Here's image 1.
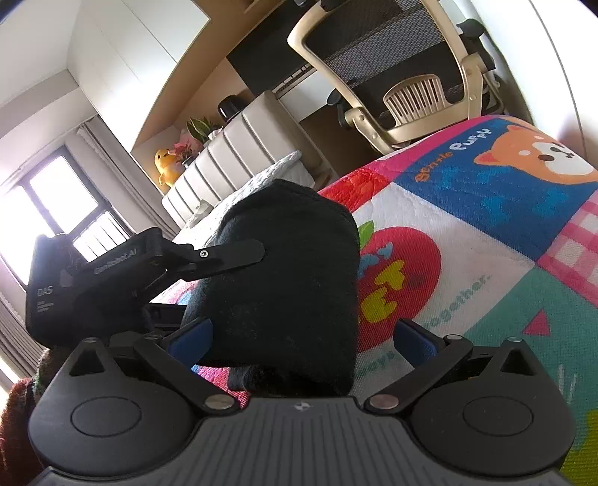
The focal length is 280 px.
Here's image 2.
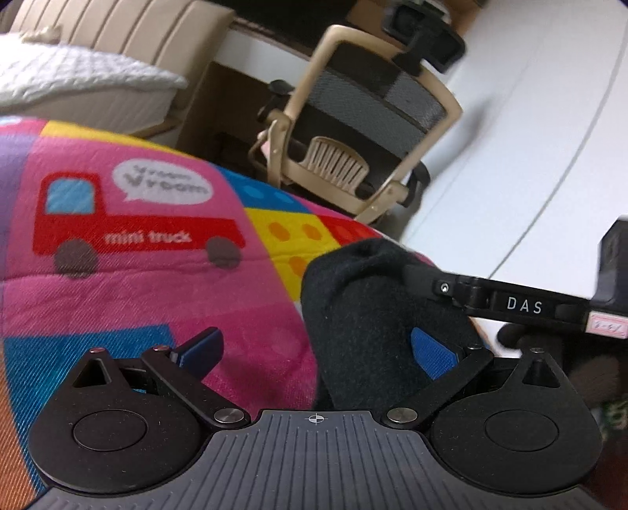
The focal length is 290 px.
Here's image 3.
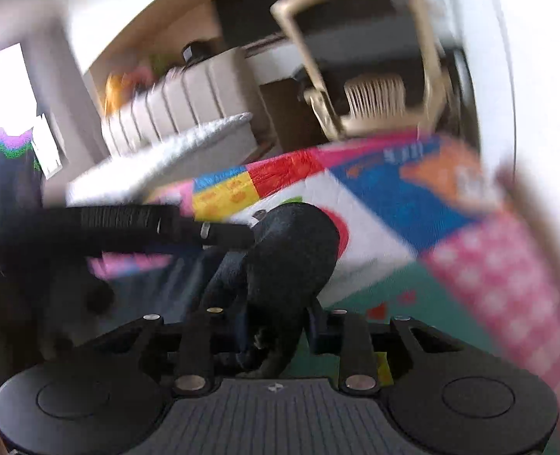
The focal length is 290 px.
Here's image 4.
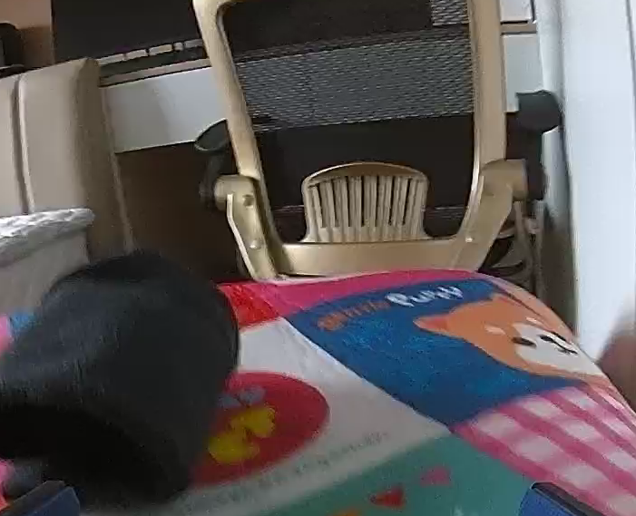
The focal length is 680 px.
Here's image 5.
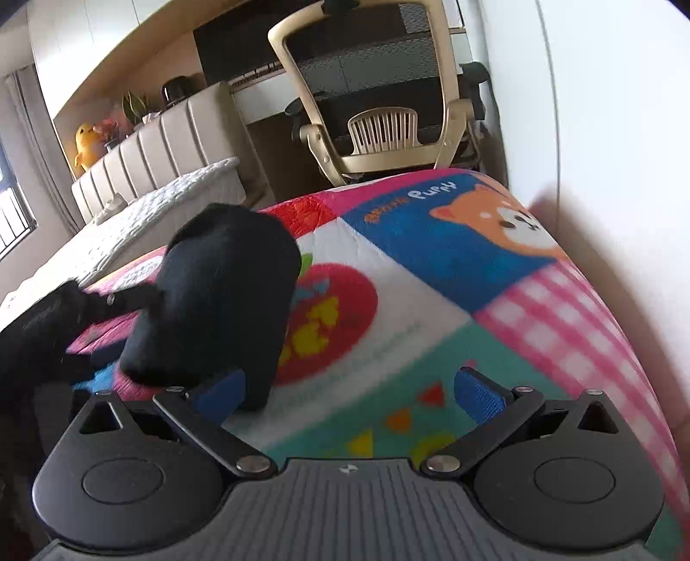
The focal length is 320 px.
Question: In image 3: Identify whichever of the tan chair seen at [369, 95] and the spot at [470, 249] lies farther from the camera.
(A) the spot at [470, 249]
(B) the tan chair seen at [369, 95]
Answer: B

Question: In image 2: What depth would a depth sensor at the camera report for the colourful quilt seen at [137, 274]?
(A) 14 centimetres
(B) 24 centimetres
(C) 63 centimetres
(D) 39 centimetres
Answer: A

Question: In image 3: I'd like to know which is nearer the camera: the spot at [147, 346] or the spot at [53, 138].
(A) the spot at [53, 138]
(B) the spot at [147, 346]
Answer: B

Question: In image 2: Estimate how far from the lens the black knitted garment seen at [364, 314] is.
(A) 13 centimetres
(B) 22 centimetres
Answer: A

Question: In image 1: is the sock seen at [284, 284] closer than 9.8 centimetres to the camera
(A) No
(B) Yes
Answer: A

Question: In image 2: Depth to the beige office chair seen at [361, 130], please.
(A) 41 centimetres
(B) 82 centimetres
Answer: B

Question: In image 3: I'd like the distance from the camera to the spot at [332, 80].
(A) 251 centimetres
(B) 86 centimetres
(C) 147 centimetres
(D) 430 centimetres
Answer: B

